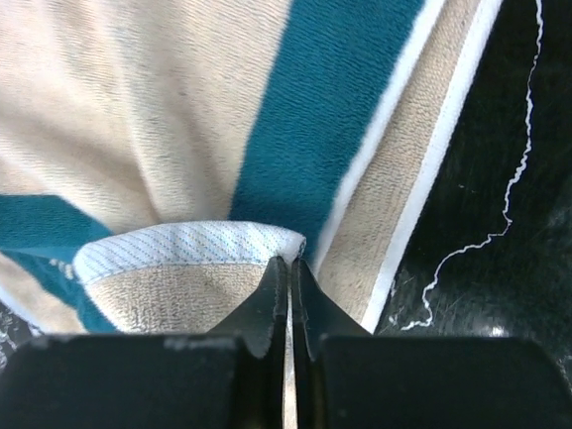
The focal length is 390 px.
Give me the depth of the towel @ <123, 95>. Reply in plain English.
=> The camera is 17.8 centimetres from the towel @ <123, 95>.
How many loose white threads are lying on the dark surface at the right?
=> There is one loose white thread.
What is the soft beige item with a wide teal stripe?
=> A striped towel
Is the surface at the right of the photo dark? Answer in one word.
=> Yes
Does the gap between the lens and the surface at <3, 269> exceed 79 centimetres? Write 1 for yes and 0 for no.
=> 0
